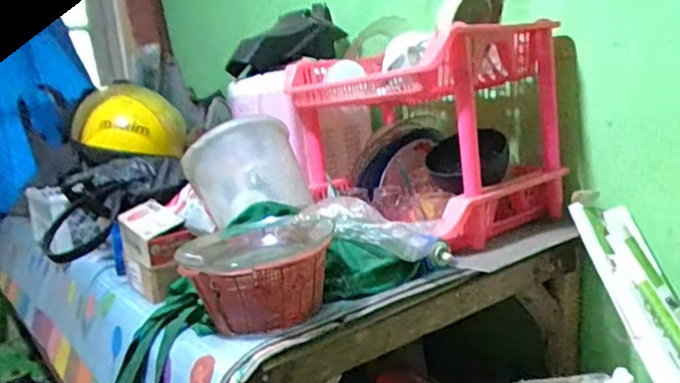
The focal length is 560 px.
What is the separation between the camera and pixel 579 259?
1012mm

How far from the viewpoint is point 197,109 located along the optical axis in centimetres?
193.6

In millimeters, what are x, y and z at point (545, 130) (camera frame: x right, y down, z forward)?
(365, -108, 1000)

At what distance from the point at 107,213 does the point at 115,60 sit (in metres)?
1.18

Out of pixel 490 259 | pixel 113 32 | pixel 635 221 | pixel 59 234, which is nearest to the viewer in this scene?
pixel 490 259

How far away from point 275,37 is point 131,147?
37.4cm

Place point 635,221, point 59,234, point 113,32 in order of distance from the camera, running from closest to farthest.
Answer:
point 635,221, point 59,234, point 113,32

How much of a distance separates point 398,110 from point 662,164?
0.57m

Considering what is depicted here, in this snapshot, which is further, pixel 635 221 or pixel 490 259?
pixel 635 221

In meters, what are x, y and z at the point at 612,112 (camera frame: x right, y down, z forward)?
(0.468, -0.135, 0.967)

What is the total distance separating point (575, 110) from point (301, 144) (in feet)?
1.75

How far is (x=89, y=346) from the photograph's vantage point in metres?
0.98

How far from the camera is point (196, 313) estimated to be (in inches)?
30.14

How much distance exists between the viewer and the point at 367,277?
0.77 metres

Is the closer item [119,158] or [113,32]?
[119,158]

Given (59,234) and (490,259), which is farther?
(59,234)

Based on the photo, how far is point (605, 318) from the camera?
1.02 m

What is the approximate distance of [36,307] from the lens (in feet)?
4.28

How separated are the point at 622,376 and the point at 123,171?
0.93 metres

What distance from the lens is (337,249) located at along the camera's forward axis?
789mm

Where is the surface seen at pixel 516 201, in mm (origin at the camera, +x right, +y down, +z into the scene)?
(316, 17, 1008)

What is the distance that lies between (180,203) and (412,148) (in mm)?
450

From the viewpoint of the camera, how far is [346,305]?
2.410 ft
